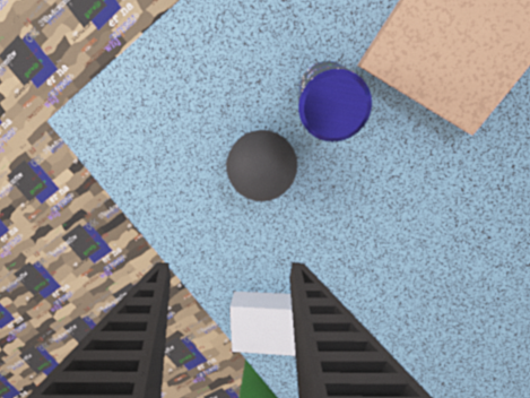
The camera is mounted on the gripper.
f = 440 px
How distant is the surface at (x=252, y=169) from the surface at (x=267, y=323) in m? 0.20 meters.
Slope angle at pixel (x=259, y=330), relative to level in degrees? 0°.
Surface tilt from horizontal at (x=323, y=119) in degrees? 0°.
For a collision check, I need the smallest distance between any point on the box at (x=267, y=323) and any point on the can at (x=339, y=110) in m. 0.21 meters.
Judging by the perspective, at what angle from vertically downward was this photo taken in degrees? 20°.
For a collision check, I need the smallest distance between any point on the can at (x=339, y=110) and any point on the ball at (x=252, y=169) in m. 0.03 meters.
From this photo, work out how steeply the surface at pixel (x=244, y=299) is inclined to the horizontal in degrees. 90°.
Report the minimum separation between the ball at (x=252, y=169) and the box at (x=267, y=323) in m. 0.13 meters.
